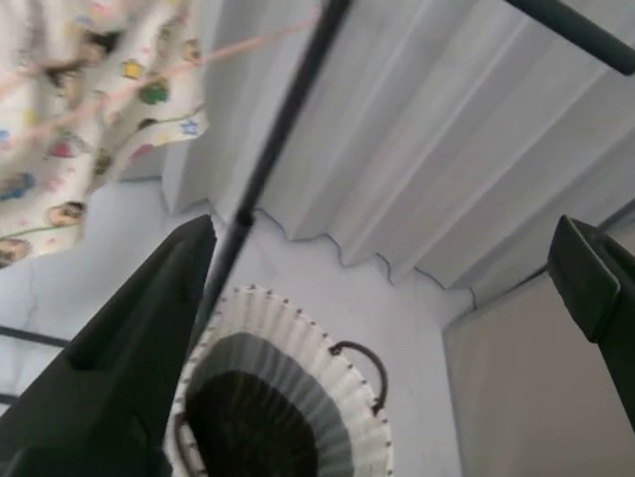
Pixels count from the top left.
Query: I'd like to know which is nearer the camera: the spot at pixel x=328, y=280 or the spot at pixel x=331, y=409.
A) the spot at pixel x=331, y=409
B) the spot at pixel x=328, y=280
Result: A)
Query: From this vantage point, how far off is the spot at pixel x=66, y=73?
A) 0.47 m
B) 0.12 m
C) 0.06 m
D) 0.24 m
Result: A)
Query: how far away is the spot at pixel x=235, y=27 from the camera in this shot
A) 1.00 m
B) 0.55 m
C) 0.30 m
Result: A)
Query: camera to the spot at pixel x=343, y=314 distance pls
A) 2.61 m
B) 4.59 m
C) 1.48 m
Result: C)
